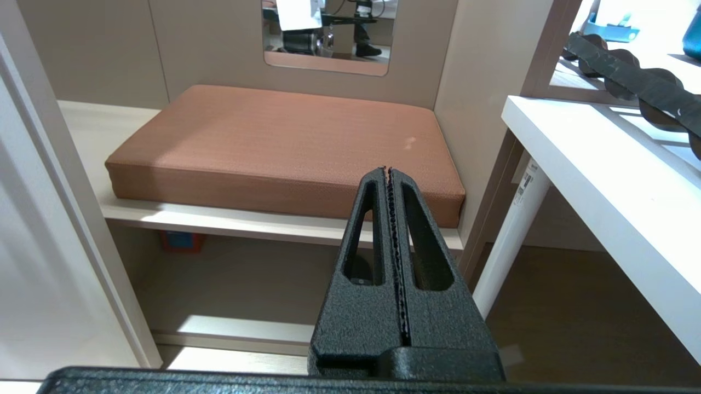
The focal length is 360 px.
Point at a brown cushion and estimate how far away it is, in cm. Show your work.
Location: (285, 147)
Endpoints: (129, 138), (455, 168)
Span in pixels = sqrt((455 - 129)^2 + (168 - 138)^2) = 327 px
True span: about 66.4 cm
Distance from the camera = focal length * true span / span in pixels = 360 * 66.4 / 327 = 73.1 cm
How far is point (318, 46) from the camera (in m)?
0.942
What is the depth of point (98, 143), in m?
0.854
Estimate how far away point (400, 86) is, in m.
0.986
